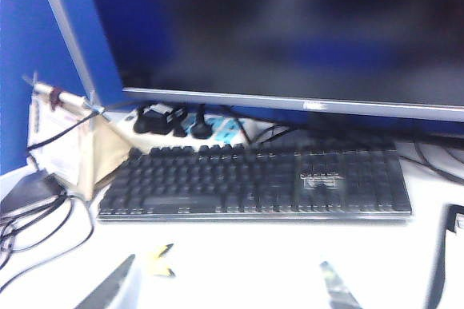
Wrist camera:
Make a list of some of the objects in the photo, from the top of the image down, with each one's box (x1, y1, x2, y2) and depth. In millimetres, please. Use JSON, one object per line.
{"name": "black power plug", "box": [190, 104, 213, 140], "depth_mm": 625}
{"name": "black cable", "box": [208, 105, 309, 129], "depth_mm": 655}
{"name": "white power strip", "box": [117, 110, 260, 153], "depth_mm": 638}
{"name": "black keyboard", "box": [98, 142, 411, 220], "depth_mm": 509}

